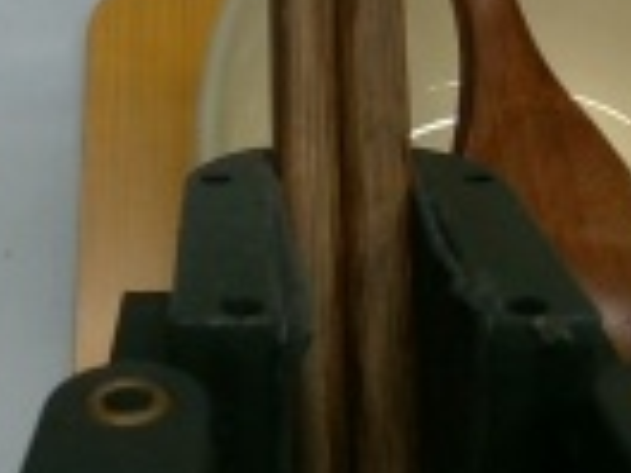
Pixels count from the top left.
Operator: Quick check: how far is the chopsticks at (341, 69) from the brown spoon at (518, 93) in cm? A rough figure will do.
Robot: 6 centimeters
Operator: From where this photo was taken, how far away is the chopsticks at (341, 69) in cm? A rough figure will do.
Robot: 9 centimeters
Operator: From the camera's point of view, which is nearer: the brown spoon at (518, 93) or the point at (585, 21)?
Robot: the brown spoon at (518, 93)
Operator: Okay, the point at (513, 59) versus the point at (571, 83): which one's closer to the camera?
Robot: the point at (513, 59)
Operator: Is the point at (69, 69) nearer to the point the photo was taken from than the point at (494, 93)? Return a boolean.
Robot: false
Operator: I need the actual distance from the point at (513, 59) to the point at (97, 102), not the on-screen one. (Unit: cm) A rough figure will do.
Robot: 9 centimeters
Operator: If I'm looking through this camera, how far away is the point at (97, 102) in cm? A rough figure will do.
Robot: 20 centimeters
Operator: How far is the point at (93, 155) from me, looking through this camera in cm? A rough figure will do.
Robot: 19 centimeters
